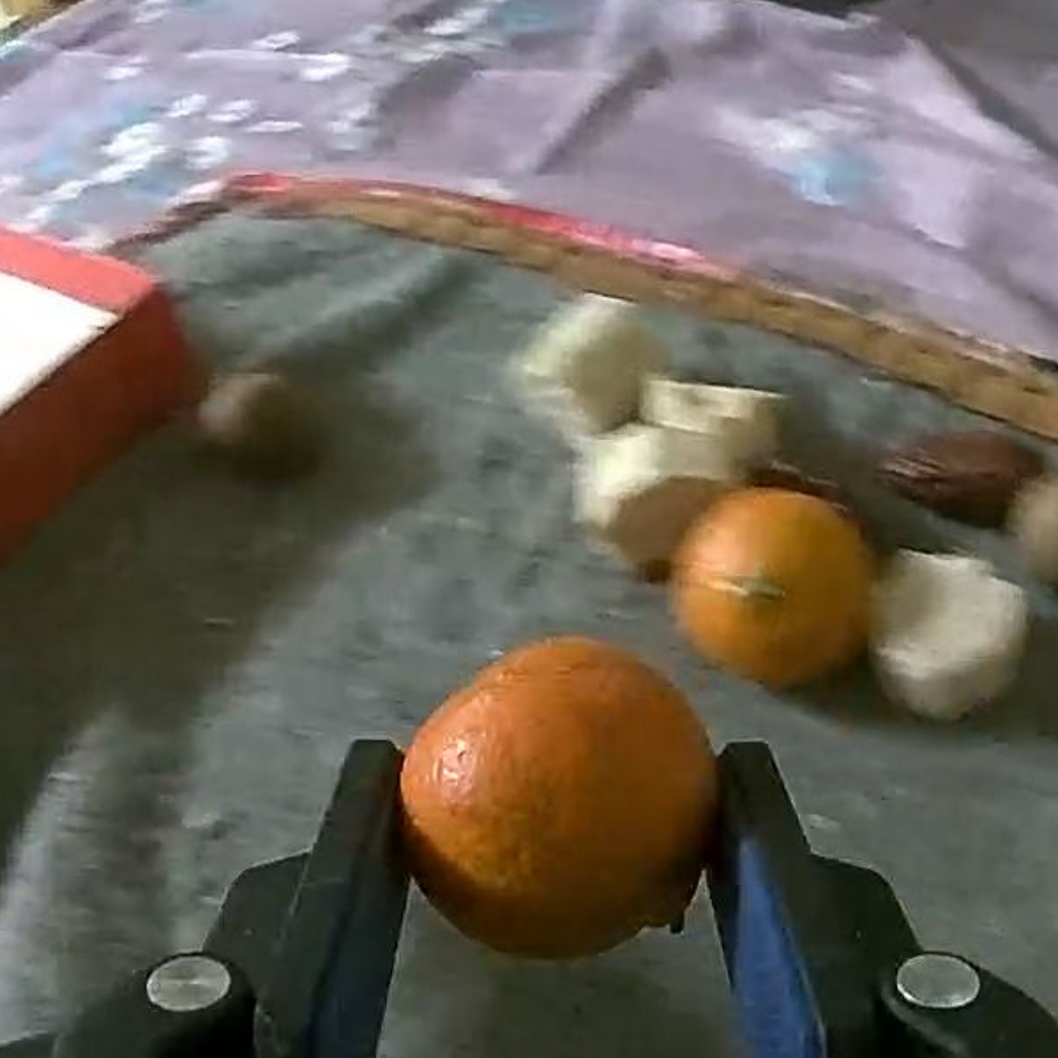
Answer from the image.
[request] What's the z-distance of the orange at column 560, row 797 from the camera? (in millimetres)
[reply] I'd estimate 101mm.
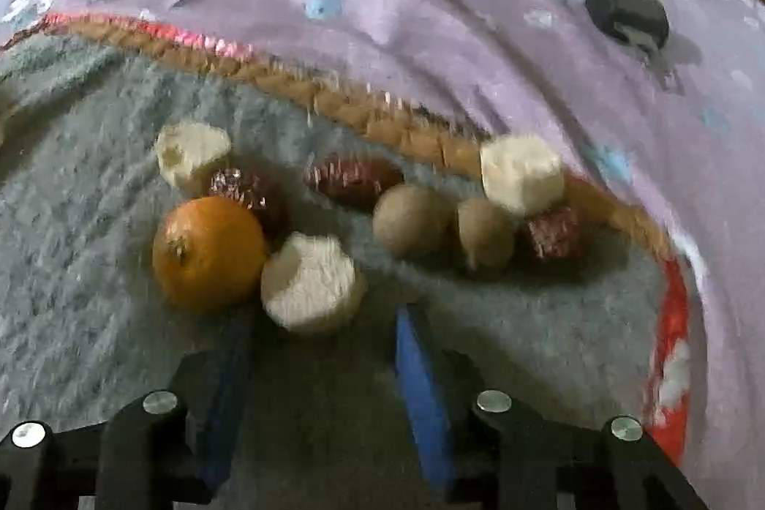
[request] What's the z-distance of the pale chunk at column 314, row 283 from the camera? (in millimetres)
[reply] I'd estimate 118mm.
